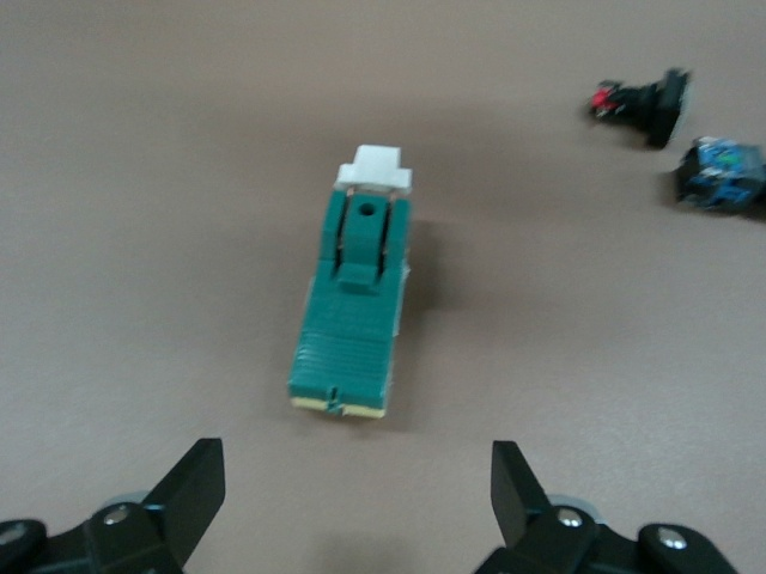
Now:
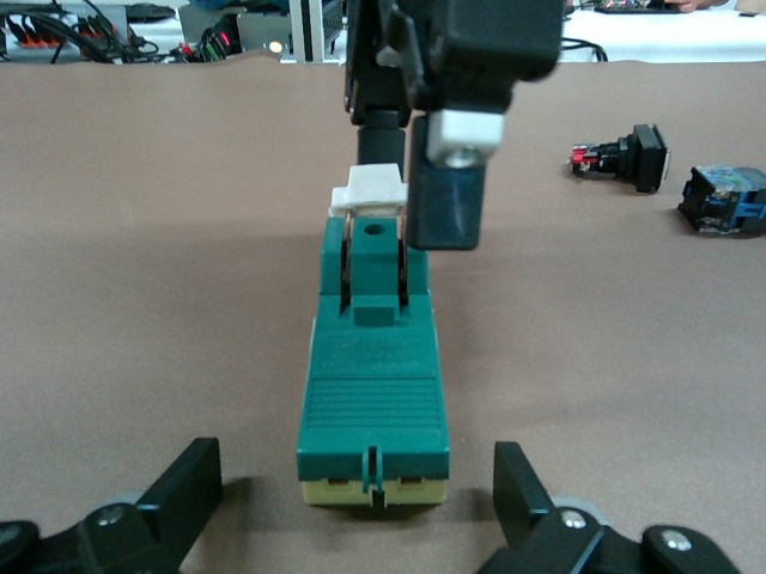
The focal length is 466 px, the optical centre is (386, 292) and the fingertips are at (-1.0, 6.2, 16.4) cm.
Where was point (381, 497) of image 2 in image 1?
[340, 410]
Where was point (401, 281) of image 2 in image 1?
[381, 255]
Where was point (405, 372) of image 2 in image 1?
[367, 335]
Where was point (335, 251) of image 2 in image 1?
[333, 226]
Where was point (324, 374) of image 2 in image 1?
[312, 330]
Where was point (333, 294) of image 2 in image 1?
[328, 260]
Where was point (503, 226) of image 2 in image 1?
[499, 174]
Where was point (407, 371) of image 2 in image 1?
[369, 334]
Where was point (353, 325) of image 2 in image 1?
[339, 290]
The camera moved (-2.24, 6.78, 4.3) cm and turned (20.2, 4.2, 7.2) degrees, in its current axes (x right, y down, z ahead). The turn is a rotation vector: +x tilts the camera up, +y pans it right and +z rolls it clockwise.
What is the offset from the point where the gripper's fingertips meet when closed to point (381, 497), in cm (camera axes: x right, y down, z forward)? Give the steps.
Same point in image 1: (340, 410)
Lens distortion: small
Without the rotation = (340, 410) rotated by (-20.2, -4.2, -7.2) degrees = (323, 622)
Shift in y = 622 - 497 = 125 px
Pixels from centre = 622 - 292 = 330 px
Depth = (focal length * move down - pixels from centre * move ahead) / shift = (466 * 6.78 - 330 * 4.3) / 125 = (3159.48 - 1419) / 125 = 1740.48 / 125 = 13.9 cm
Right of the camera = (x - centre x) * depth / focal length = (381 - 386) * 13.9 / 466 = -0.1 cm
Down from the camera = (y - centre y) * depth / focal length = (497 - 292) * 13.9 / 466 = 6.1 cm
From the fingertips = (right, down, depth) - fingertips = (-0.1, 6.1, 13.9) - (-1.0, 6.2, 16.4) = (0.9, -0.1, -2.5) cm
Would the fingertips close on that exact spot? maybe
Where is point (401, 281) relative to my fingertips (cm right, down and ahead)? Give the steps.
Same point in image 1: (381, 255)
Lens distortion: small
Without the rotation = (381, 255) rotated by (-20.2, -4.2, -7.2) degrees = (352, 426)
Shift in y = 426 - 281 = 145 px
Pixels from centre = 426 - 292 = 134 px
Depth = (focal length * move down - pixels from centre * move ahead) / shift = (466 * 6.78 - 134 * 4.3) / 145 = (3159.48 - 576.2) / 145 = 2583.28 / 145 = 17.8 cm
Right of the camera = (x - centre x) * depth / focal length = (401 - 386) * 17.8 / 466 = 0.6 cm
Down from the camera = (y - centre y) * depth / focal length = (281 - 292) * 17.8 / 466 = -0.4 cm
From the fingertips = (right, down, depth) - fingertips = (0.6, -0.4, 17.8) - (-1.0, 6.2, 16.4) = (1.6, -6.6, 1.4) cm
Would the fingertips close on that exact spot? no
